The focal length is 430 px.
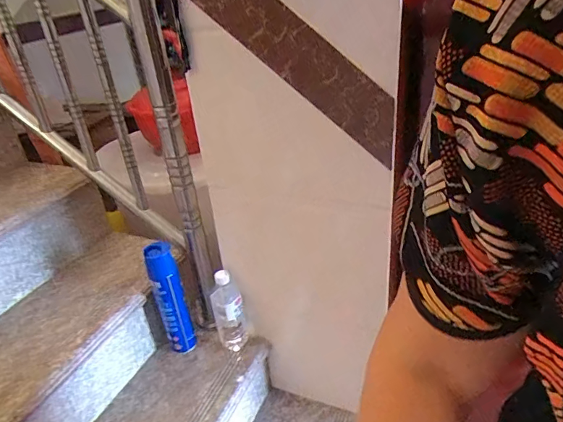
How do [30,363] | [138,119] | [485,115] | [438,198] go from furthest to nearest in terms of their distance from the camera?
[138,119] > [30,363] > [438,198] > [485,115]

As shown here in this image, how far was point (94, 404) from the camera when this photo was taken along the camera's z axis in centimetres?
90.8

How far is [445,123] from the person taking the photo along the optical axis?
203 millimetres

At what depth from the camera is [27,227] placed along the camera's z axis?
957mm

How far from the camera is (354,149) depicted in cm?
100.6

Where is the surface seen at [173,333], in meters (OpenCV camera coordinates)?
(-0.256, 0.290, 1.026)

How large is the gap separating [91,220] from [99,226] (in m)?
0.04

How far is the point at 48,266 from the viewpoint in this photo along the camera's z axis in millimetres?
1042

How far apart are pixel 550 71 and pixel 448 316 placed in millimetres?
155

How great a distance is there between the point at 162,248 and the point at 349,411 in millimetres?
617

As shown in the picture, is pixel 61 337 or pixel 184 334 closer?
pixel 61 337

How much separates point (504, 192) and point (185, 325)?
0.94 m

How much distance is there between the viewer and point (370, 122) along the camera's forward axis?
0.69 m

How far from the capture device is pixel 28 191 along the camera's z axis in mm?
1051

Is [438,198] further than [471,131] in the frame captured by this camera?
Yes

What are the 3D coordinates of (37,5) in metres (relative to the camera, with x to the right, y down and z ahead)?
(-0.486, -0.411, 0.865)

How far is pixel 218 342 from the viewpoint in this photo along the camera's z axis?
1.06 metres

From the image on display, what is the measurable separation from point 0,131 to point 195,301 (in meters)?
0.64

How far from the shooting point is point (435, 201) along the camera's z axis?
25.2 centimetres

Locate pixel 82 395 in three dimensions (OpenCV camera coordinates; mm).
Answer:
(-400, 372, 872)

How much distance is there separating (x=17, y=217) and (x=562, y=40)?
104.3 centimetres

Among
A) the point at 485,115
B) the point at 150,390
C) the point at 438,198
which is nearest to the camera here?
the point at 485,115

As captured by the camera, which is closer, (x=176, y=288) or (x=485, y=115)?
(x=485, y=115)
